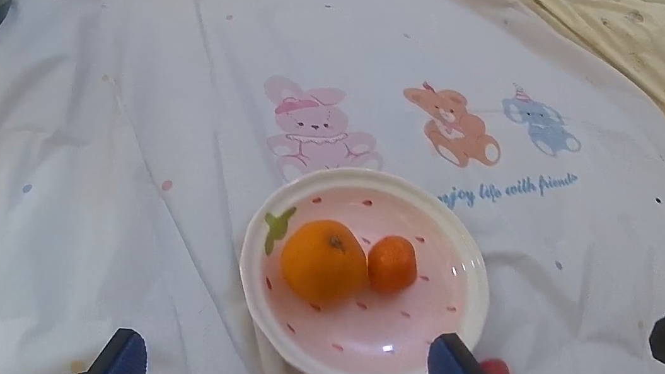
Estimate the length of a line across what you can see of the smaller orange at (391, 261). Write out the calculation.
Actual size ≈ 4.4 cm
Edges: (391, 235), (393, 292)
Apparent size = √((393 - 391)² + (292 - 235)²) = 57 px
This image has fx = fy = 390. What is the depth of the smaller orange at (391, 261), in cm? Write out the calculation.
Distance = focal length · actual size / apparent size = 390 · 4.4 / 57 = 30.1 cm
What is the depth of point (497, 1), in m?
0.631
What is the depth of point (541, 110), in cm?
46.1
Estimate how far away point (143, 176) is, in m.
0.321
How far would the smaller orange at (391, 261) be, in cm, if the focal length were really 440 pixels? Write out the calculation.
Distance = focal length · actual size / apparent size = 440 · 4.4 / 57 = 34.0 cm
